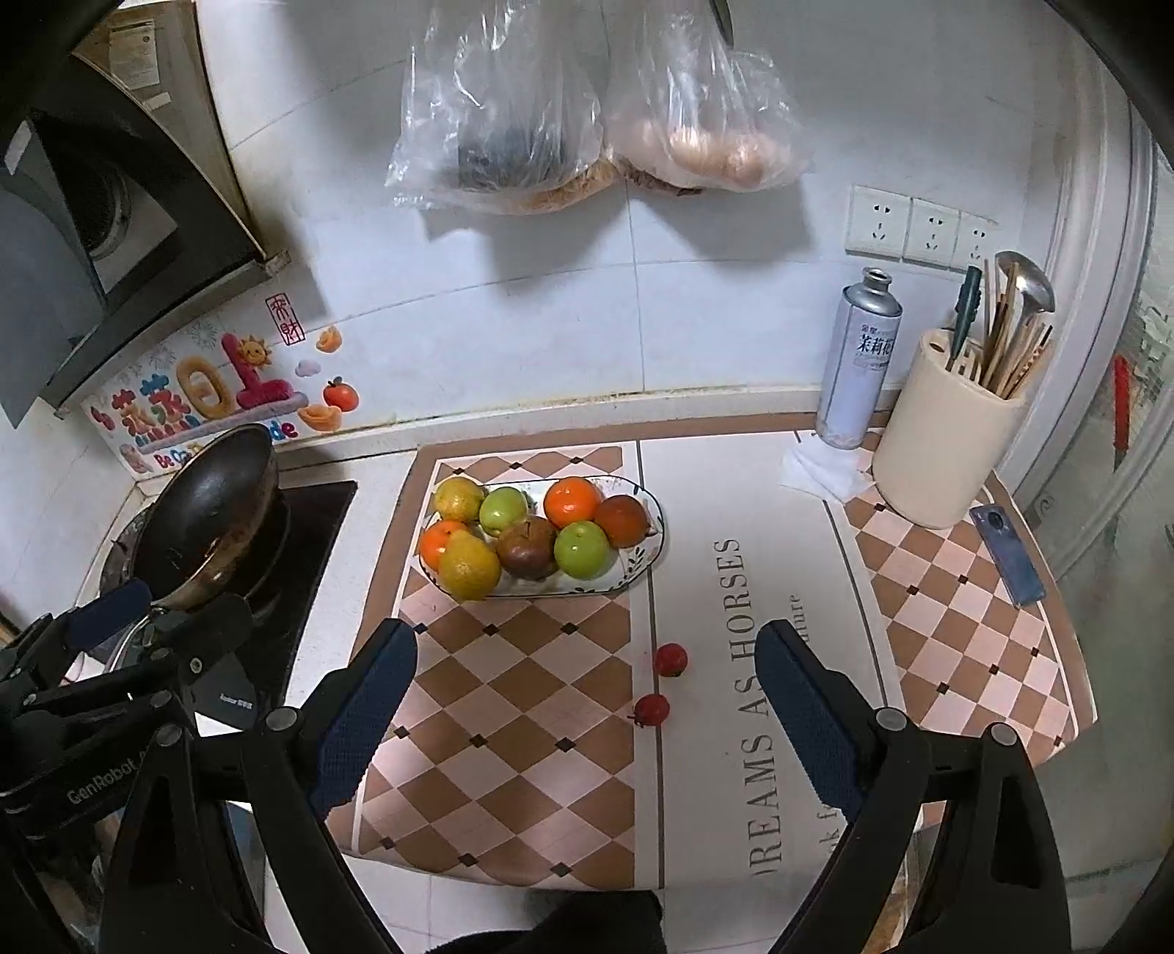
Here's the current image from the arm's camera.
[request] From this vantage point, how far off is the dark wok? Measure in cm. Tell me briefly.
[reply] Roughly 51.3 centimetres.
[request] the green apple at 580,548 how wide
Measure in cm. Tell me briefly.
[reply] Approximately 5.5 centimetres.
[request] distance the dark wok at 197,534 and the beige utensil holder at 947,435
Measure in cm. Tell me briefly.
[reply] Approximately 100.4 centimetres.
[request] Report the depth value at the green apple at 580,548. Measure in cm. Tell me briefly.
[reply] About 42.9 centimetres.
